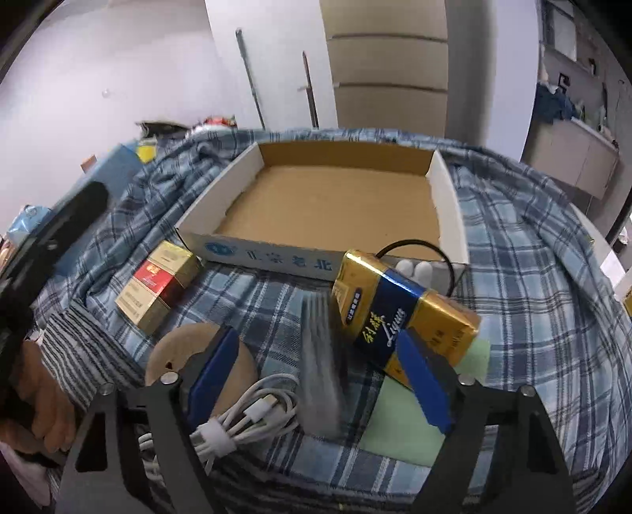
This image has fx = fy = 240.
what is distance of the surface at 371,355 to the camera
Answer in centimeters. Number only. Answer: 13.7
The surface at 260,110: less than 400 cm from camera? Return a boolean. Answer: True
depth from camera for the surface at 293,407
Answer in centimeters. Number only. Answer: 13.2
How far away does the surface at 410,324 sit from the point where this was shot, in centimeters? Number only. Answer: 11.9
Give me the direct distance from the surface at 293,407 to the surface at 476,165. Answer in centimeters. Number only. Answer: 35.7
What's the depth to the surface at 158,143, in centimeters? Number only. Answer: 39.4
